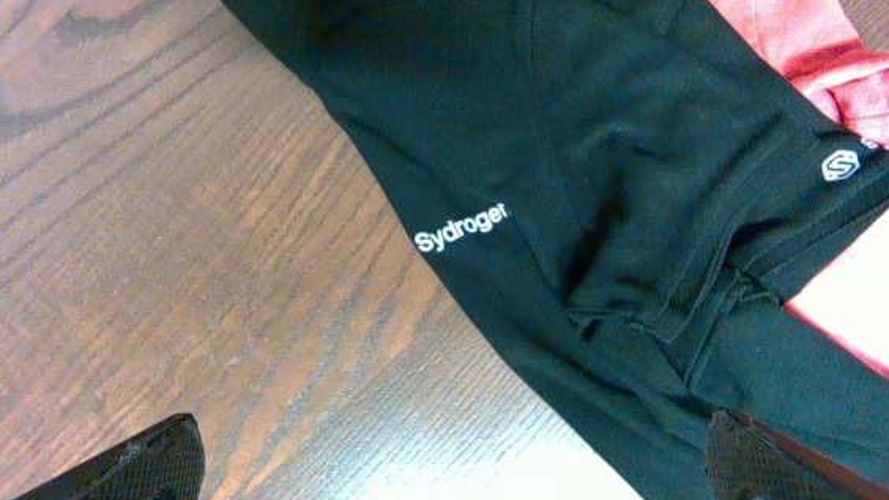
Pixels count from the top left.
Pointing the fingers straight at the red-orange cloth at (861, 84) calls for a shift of 23.3cm right and 4.6cm up.
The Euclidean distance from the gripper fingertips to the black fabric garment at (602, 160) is 24.0cm.
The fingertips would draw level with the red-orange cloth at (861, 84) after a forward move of 23.6cm.
